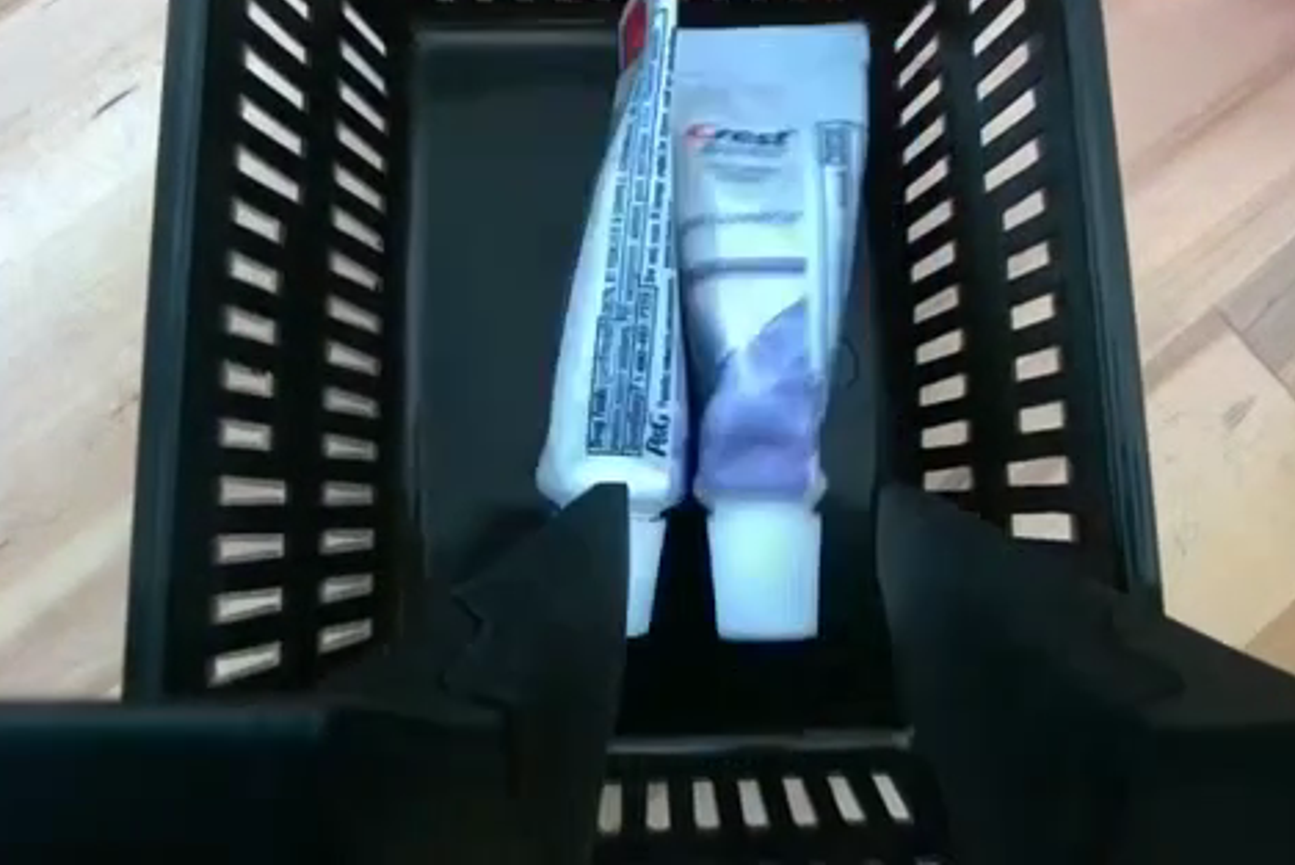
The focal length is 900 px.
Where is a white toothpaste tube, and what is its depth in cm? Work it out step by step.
Pixel: (771, 81)
Endpoints: (773, 29), (773, 639)
Size in the image = 639 − 29 = 610 px
Actual size ≈ 9.5 cm
Distance from the camera = focal length × actual size ÷ size in the image = 900 × 9.5 ÷ 610 = 14.0 cm
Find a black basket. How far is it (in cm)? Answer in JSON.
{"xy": [398, 4], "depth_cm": 14.7}
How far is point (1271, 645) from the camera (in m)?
0.149
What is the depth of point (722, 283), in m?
0.130
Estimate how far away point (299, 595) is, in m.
0.115
